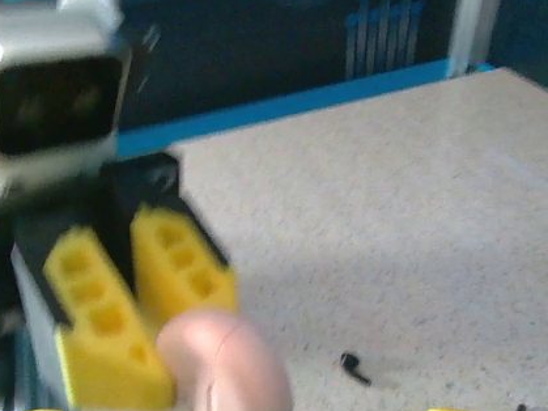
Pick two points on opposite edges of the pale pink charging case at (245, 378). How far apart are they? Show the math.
Real size ≈ 3.3 cm
Opposite edges: (178, 396), (283, 369)
Size in pixels = √((283 − 178)² + (396 − 369)²) = 108 px
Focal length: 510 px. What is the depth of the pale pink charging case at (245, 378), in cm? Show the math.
Distance = focal length × real size / size in pixels = 510 × 3.3 / 108 = 15.6 cm
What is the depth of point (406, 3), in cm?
78.7
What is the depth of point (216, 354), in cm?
14.1
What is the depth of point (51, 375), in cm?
17.2
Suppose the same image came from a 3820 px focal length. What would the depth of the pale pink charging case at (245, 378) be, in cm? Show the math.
Distance = focal length × real size / size in pixels = 3820 × 3.3 / 108 = 116.7 cm
